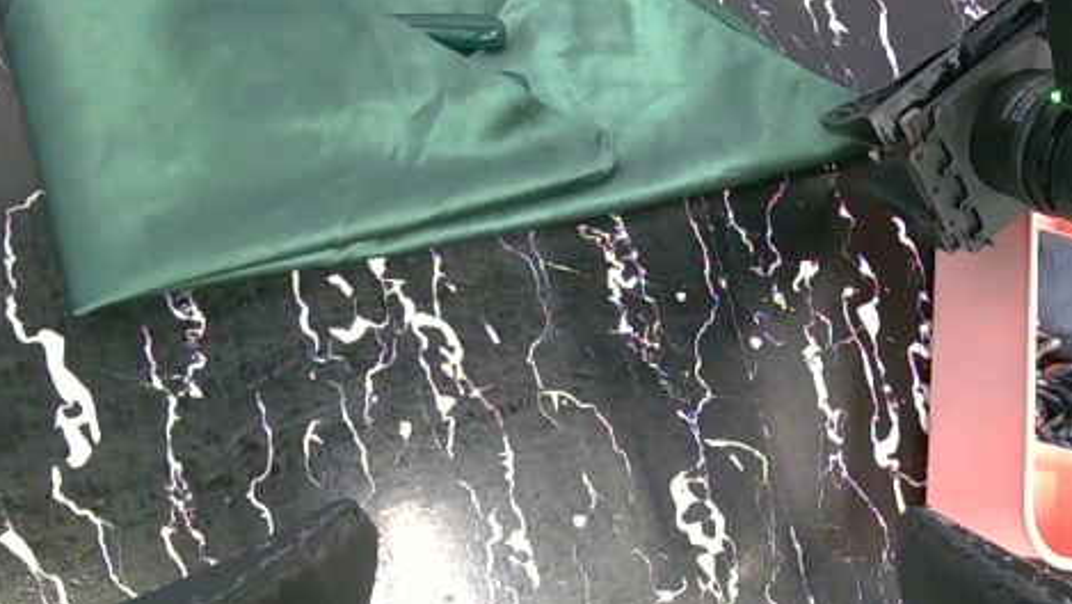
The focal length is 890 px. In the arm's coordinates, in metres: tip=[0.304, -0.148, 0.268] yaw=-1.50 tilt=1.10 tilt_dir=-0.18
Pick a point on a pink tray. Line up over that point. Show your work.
Pink tray: at (1064, 506)
Going straight down, the gripper lands at: (376, 543)
Error right in the picture ~ 0.377 m
Error up in the picture ~ 0.028 m
Picture right, in the arm's axes = (cos(yaw), sin(yaw)) = (cos(-1.50), sin(-1.50)) = (0.071, -0.997)
Picture up, in the arm's axes = (-sin(yaw), cos(yaw)) = (0.997, 0.071)
Move = error right * picture right + error up * picture up = 0.377 * (0.071, -0.997) + 0.028 * (0.997, 0.071) = (0.055, -0.374) m
Goal = tip + move = (0.304, -0.148) + (0.055, -0.374) = (0.359, -0.522) m
Length of the move = sqrt(0.055**2 + (-0.374)**2) = 0.378 m
Lined up already (within 0.02 m)? 0.378 >= 0.02, so no
